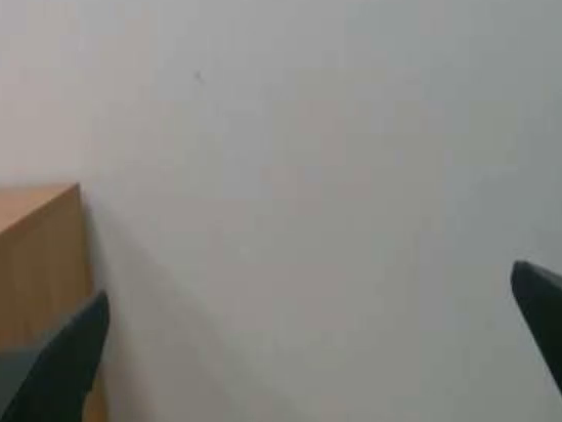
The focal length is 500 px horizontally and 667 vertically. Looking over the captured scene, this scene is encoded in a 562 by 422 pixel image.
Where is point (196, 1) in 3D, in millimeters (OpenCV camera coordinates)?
(-114, -211, 681)

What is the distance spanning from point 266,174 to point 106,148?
0.227 meters

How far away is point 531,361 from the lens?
30.90 inches

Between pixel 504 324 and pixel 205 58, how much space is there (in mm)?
540

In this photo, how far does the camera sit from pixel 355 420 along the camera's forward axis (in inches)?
31.06

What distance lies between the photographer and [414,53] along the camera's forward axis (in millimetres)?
702

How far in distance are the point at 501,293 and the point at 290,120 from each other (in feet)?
1.244

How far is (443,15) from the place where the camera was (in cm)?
69.6

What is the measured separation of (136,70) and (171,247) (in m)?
0.193

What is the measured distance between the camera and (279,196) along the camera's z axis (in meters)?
0.726

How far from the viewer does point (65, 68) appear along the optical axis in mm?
687

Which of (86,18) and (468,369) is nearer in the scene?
(86,18)

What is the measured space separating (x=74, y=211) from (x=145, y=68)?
17.7 cm

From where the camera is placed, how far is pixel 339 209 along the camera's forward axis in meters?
0.733

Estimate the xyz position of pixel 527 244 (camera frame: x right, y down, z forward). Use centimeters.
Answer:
(37.1, 3.8, 75.3)

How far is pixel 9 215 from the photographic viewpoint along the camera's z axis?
0.547 meters

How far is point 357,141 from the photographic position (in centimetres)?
71.8

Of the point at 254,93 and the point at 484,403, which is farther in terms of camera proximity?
the point at 484,403

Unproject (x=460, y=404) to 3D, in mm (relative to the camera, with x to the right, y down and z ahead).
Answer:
(287, 232, 792)

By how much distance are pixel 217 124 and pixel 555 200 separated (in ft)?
1.650
